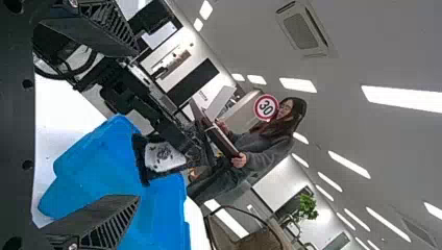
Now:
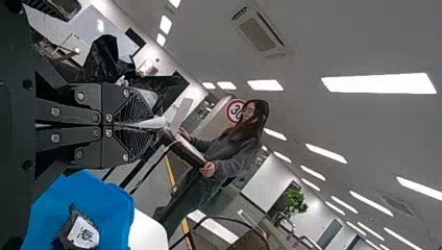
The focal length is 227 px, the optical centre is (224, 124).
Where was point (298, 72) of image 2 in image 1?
[337, 76]
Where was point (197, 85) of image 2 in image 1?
[226, 75]
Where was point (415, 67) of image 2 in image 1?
out of view
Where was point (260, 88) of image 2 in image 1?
[292, 86]
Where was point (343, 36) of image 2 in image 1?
[396, 45]
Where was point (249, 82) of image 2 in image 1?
[281, 80]
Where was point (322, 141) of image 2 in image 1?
[347, 151]
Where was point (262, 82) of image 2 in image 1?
[295, 81]
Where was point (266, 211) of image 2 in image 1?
[274, 211]
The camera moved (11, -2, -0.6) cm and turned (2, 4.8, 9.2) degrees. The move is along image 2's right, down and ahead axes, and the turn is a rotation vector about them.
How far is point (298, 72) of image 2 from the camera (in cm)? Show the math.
Match in image 1: (337, 76)
Lens distortion: small
With the camera's turn undone = (337, 76) rotated by (-2, -4.8, -9.2) degrees = (306, 71)
Shift in x = 306 − 298 = 8 px, too small to triangulate
Estimated depth ≈ 342.7 cm
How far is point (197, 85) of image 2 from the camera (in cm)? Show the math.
Match in image 1: (226, 75)
Lens distortion: small
With the camera's turn undone = (226, 75) rotated by (-2, -4.8, -9.2) degrees = (200, 85)
Shift in x = 200 − 197 = 3 px, too small to triangulate
Estimated depth ≈ 767.6 cm
